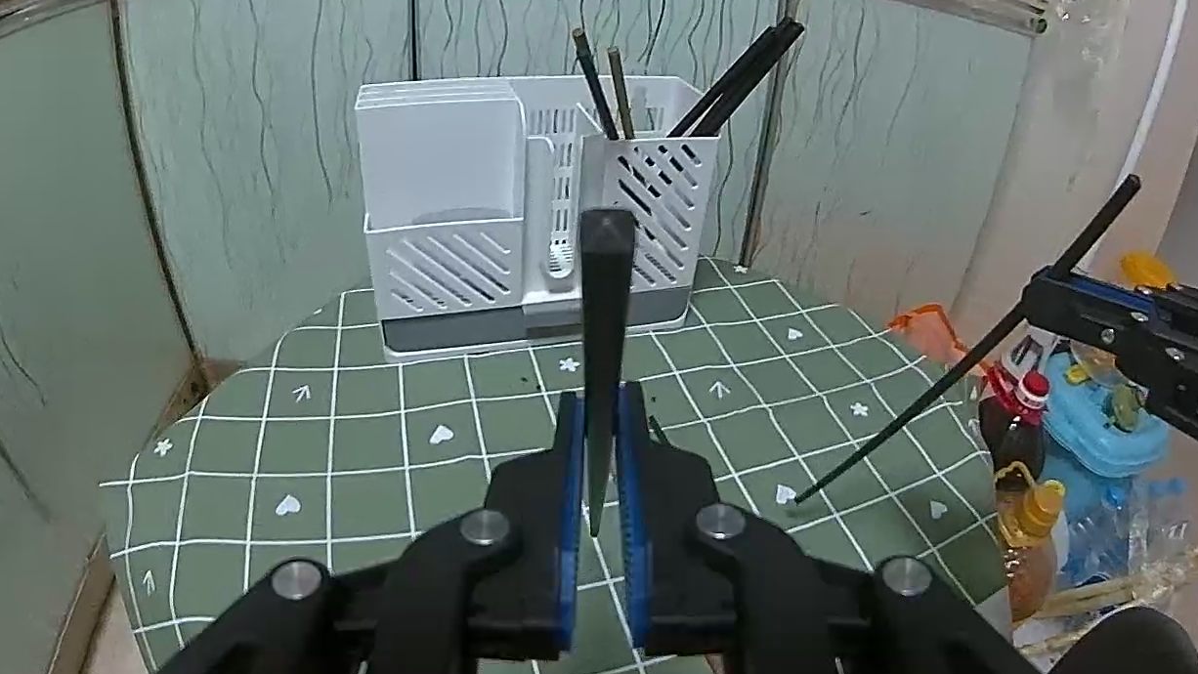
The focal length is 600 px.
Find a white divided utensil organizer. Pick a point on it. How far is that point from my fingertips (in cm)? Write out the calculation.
Where the fingertips would meet: pixel (593, 422), depth ≈ 13.1 cm
White divided utensil organizer: pixel (482, 175), depth ≈ 38.0 cm
Forward = object depth - fingertip depth = 38.0 - 13.1 = 24.9 cm
Right of the fingertips ≈ -7.2 cm
Down from the fingertips ≈ -9.3 cm
Distance = √(forward² + right² + down²) = √(24.9² + (-7.2)² + (-9.3)²) = 27.5 cm
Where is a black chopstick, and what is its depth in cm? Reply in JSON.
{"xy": [612, 130], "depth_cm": 36.9}
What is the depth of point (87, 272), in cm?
59.3
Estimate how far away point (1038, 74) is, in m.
0.70
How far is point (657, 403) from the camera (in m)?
0.40
